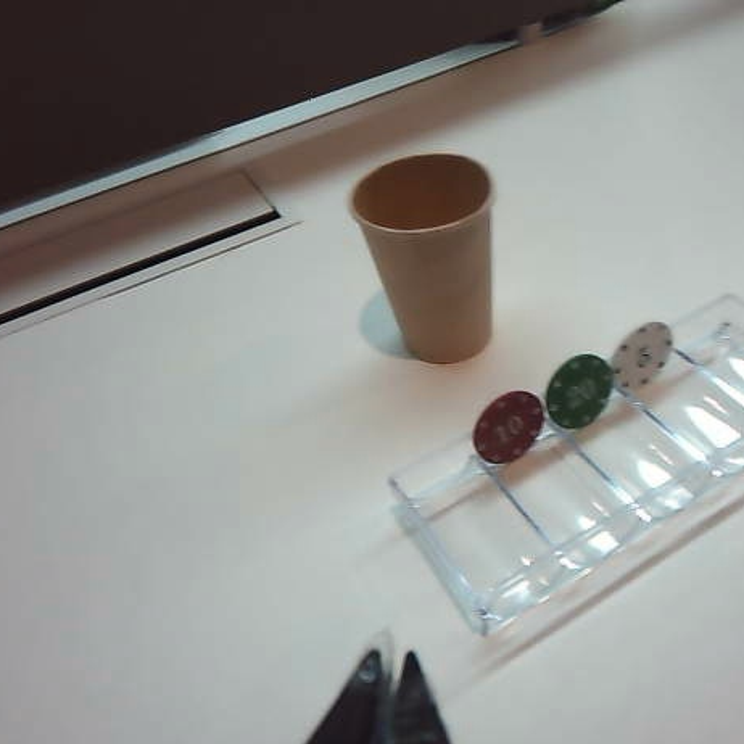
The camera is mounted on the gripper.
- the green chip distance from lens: 13.6 in
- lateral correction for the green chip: right
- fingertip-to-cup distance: 10.6 in
